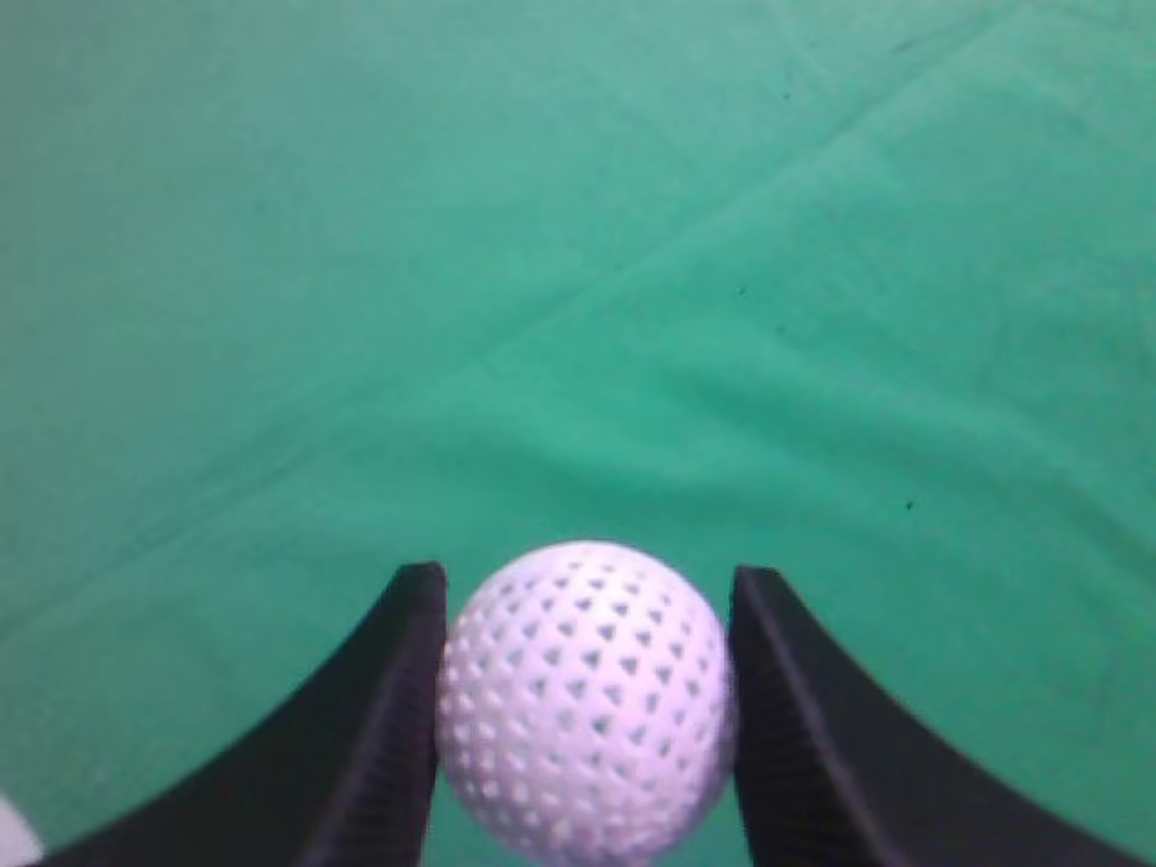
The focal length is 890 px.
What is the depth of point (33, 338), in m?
0.241
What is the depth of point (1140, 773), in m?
0.263
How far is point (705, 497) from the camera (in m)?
0.256
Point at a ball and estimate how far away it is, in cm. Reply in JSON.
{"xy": [587, 721], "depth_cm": 9.6}
